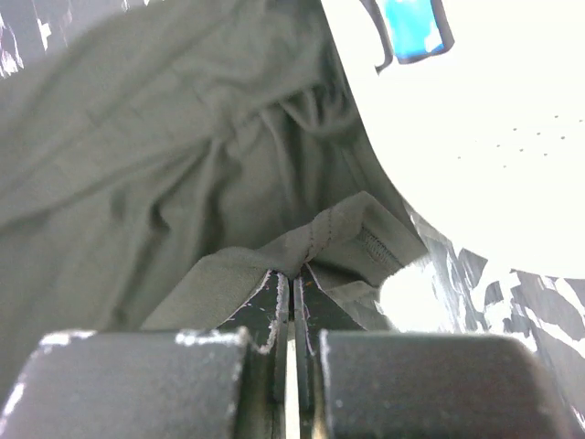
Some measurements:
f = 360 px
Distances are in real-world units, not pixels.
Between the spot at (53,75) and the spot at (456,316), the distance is 310 mm.
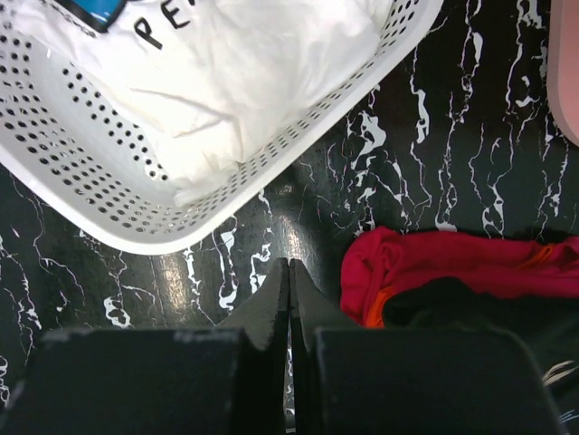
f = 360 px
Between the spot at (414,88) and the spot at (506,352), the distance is 366 mm.
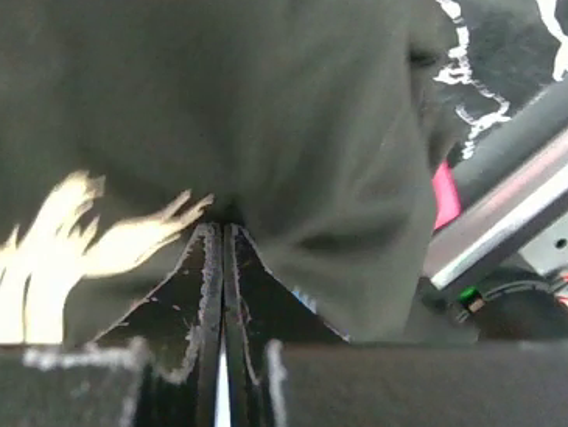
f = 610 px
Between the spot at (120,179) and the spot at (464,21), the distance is 155 mm.
